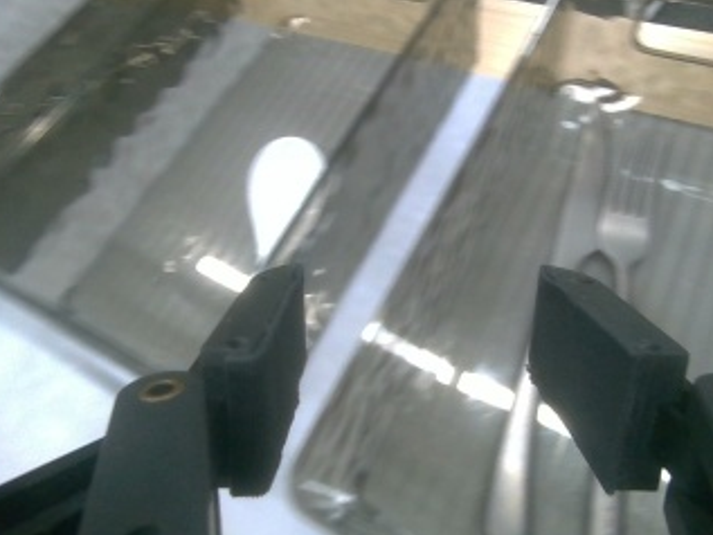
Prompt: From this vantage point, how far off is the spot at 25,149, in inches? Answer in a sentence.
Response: The depth of the spot at 25,149 is 9.4 inches.

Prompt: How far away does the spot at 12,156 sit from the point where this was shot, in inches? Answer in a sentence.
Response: The spot at 12,156 is at a depth of 9.3 inches.

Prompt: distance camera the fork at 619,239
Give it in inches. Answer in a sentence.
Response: In this image, the depth of the fork at 619,239 is roughly 9.1 inches.

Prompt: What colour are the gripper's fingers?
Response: The gripper's fingers are black.

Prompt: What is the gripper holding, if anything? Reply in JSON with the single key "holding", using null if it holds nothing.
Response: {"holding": null}

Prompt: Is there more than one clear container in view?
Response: Yes, there is.

